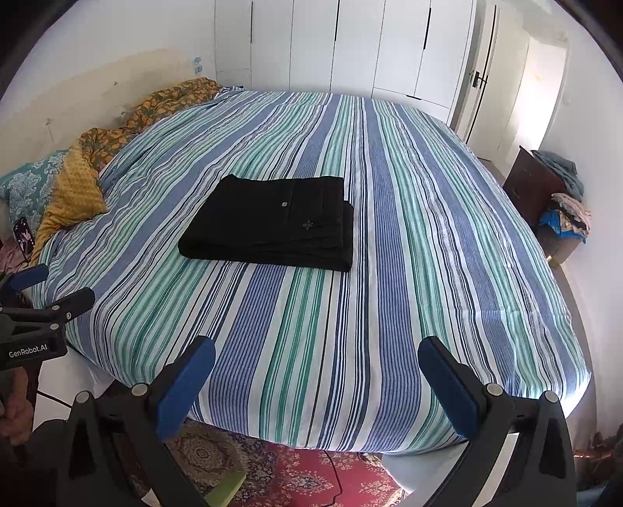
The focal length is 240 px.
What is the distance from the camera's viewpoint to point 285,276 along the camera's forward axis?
381 millimetres

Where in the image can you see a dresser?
[535,187]

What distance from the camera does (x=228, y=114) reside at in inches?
36.93

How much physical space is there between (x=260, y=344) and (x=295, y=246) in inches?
6.71

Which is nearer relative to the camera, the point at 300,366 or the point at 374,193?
the point at 300,366

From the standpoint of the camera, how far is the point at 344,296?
361 millimetres

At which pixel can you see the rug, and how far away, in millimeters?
(295, 474), 511 millimeters

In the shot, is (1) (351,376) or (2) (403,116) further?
(2) (403,116)

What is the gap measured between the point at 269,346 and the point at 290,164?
0.49 metres

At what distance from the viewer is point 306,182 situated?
0.48 metres

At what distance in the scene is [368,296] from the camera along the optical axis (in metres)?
0.36

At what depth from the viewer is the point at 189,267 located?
383 millimetres

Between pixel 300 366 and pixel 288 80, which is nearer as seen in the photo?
pixel 300 366

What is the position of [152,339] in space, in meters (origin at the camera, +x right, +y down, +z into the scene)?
(-0.233, 0.102, 0.278)

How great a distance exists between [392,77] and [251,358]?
232.2 cm

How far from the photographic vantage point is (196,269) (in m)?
0.38

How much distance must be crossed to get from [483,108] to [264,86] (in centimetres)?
224.3

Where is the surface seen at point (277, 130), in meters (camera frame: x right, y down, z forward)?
(-0.140, -0.524, 0.795)

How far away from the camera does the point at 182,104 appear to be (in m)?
0.89
